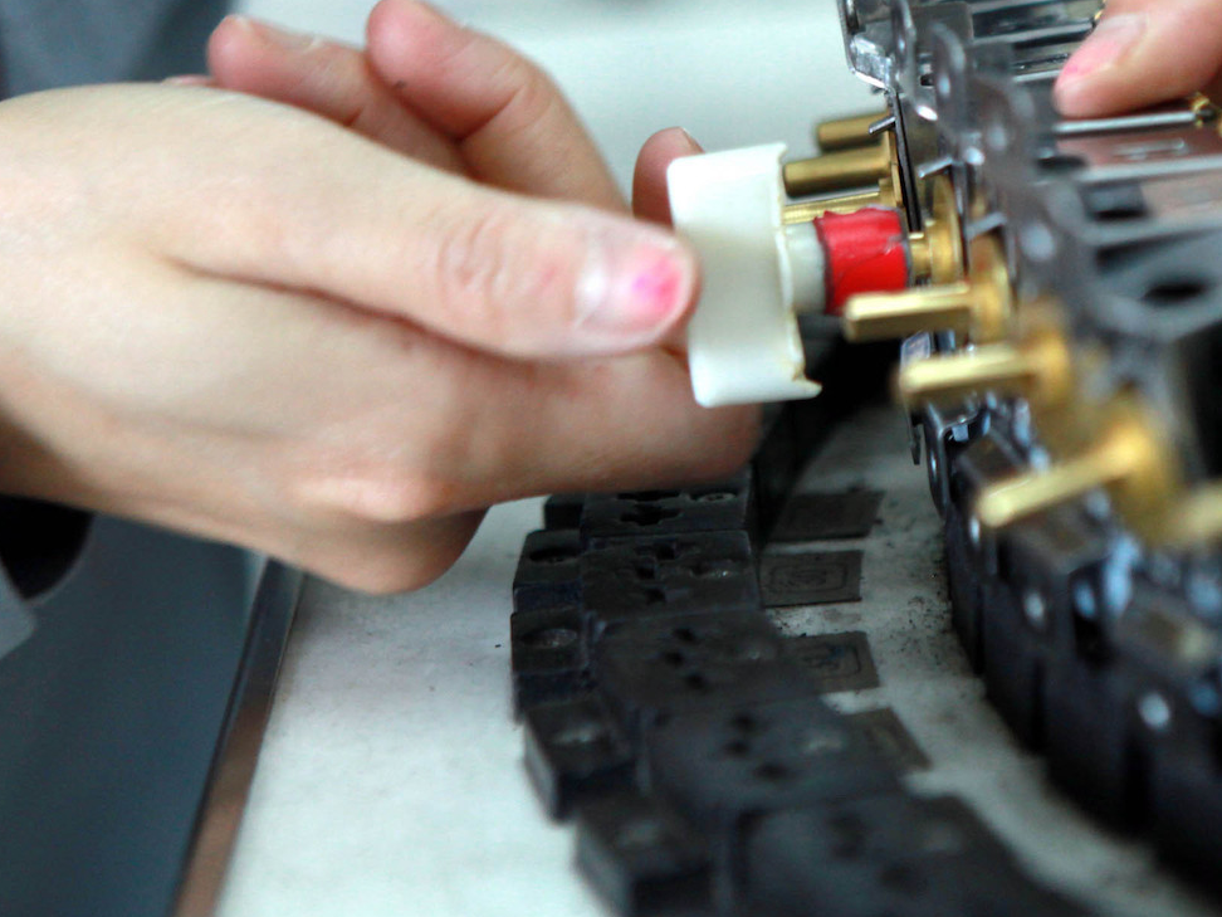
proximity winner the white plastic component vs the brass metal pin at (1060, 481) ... the brass metal pin
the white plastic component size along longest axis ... 29 mm
